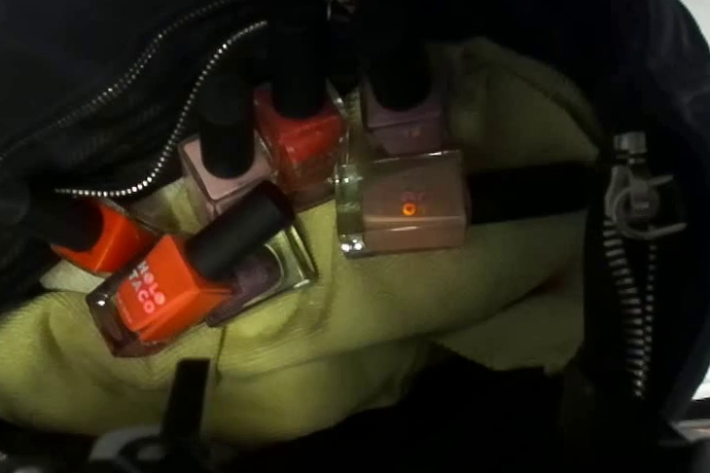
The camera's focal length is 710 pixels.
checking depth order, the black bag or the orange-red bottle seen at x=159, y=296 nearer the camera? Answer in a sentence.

From the camera's viewpoint, the closer of the black bag and the orange-red bottle seen at x=159, y=296 is the black bag.

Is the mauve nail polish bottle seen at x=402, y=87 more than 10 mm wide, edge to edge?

Yes

